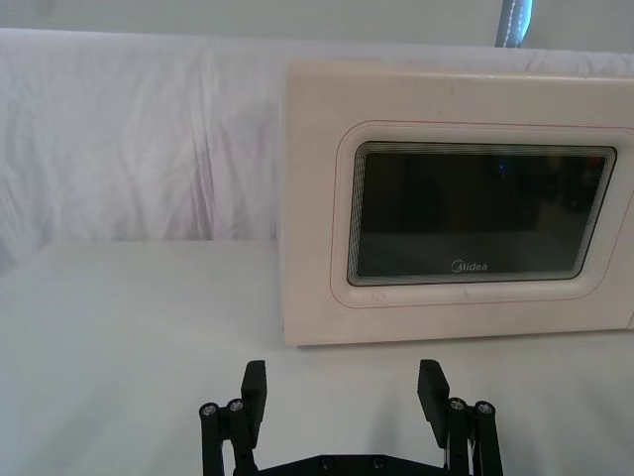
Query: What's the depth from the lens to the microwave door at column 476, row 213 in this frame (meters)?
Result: 0.335 m
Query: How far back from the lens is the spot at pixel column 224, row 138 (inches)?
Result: 24.9 in
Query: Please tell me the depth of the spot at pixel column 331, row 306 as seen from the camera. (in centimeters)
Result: 34.2 cm
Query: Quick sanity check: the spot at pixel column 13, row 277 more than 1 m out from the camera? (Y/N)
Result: N
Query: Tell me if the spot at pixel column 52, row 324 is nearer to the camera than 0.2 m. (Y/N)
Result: N
